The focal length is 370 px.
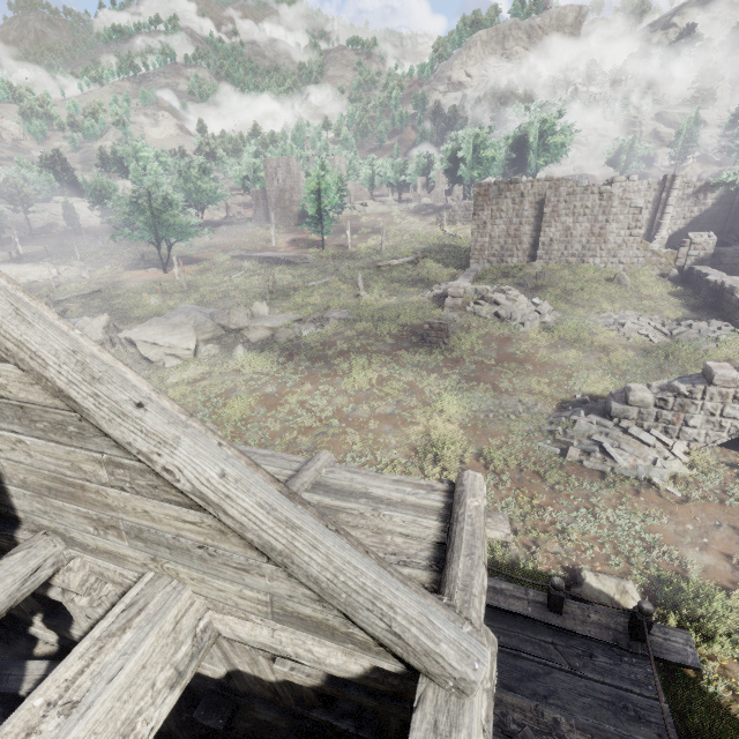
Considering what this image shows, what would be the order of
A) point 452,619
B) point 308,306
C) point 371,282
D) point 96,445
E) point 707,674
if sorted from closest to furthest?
1. point 452,619
2. point 96,445
3. point 707,674
4. point 308,306
5. point 371,282

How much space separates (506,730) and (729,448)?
11571 millimetres

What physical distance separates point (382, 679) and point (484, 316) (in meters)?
18.6

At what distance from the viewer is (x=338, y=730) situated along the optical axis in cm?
412

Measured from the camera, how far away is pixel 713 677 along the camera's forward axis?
6.40 m

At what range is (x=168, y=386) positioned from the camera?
53.4 ft

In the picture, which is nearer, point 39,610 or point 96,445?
point 96,445

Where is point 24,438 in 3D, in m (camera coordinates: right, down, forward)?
(-3.01, 0.60, 3.23)

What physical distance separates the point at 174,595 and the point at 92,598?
5.65ft

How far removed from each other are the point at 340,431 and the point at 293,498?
1058 cm

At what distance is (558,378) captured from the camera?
15523mm

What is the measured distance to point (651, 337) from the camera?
1802 centimetres

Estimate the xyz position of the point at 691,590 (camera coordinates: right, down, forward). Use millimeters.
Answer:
(6772, 4657, 7781)

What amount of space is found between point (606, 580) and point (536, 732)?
166 inches

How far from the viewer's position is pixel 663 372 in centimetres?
1567

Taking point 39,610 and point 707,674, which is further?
point 707,674

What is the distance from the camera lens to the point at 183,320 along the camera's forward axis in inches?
903

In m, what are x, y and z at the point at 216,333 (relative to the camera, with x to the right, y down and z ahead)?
(-9.77, -2.32, 23.59)

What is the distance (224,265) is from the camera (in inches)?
1823

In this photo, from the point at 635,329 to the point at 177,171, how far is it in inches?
3003

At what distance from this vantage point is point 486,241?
29.3 m

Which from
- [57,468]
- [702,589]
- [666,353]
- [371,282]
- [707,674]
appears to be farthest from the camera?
[371,282]

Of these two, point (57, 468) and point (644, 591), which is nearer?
point (57, 468)
